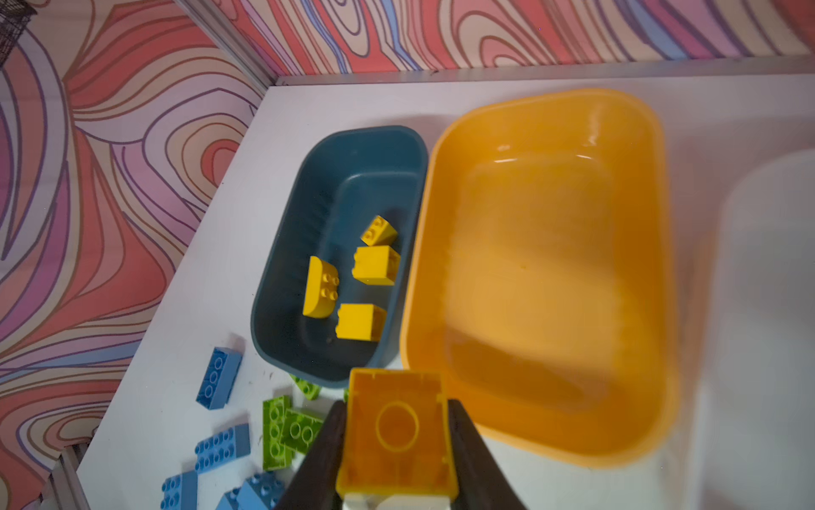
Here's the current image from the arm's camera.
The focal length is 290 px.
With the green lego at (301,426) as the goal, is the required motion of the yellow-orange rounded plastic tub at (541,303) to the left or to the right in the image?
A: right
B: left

B: left

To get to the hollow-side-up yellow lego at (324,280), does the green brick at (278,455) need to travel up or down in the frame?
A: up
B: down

A: up

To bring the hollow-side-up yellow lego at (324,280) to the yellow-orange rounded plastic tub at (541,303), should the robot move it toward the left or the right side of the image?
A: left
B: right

B: right

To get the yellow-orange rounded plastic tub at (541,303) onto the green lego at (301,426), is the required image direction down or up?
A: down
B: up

A: down

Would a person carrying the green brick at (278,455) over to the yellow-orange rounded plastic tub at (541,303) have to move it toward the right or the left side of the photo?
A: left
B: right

B: right

